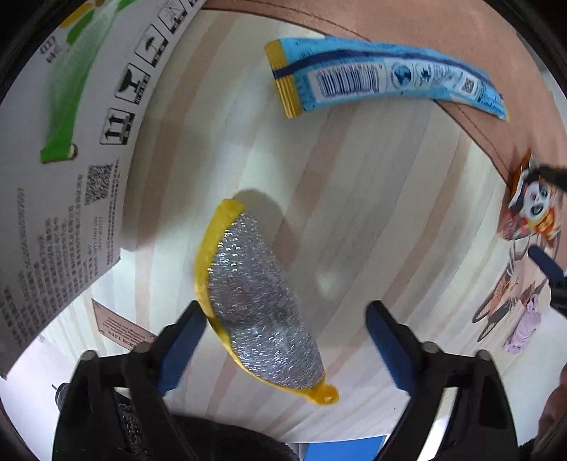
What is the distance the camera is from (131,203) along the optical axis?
0.10 m

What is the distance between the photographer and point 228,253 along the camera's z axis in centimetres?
8.7

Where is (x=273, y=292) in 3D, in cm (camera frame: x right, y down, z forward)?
(-0.5, 2.3, 9.4)

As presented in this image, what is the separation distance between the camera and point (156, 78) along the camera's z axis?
0.231 feet

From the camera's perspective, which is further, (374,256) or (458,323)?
(458,323)

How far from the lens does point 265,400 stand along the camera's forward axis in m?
0.17

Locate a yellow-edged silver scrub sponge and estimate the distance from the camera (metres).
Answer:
(258, 301), 0.093 metres

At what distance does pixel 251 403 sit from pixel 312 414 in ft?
0.24

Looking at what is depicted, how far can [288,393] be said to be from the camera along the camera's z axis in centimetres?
16.5

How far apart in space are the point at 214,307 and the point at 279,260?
4.1cm

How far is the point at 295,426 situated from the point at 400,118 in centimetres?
32.7

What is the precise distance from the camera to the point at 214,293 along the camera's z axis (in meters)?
0.09

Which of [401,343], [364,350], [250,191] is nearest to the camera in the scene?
[401,343]

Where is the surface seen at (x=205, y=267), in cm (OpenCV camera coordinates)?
(-3.4, 1.1, 8.7)

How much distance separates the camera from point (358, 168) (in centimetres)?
9.7

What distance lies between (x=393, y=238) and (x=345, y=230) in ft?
0.10

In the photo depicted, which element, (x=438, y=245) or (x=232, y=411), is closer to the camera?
(x=438, y=245)

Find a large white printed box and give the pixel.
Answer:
(60, 149)

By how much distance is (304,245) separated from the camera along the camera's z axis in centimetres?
11.0
